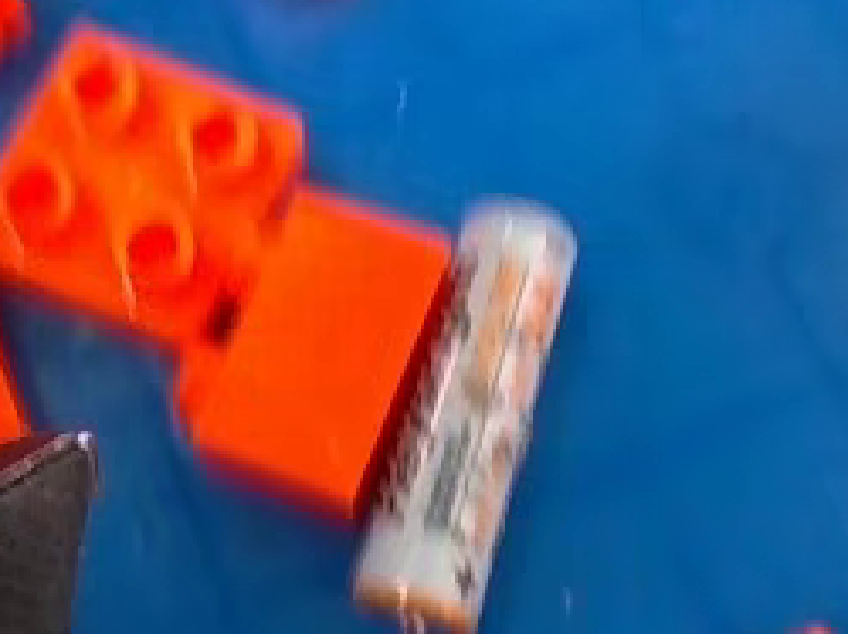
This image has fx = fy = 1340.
Give me a length estimate for the battery. In inches, please. Answer in JSON.
Answer: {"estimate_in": 2.1}
depth of the battery
In inches, please. Answer in JSON.
Answer: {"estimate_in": 6.0}
Can I get the width of the battery (inches)? Answer in JSON.
Answer: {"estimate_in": 0.6}
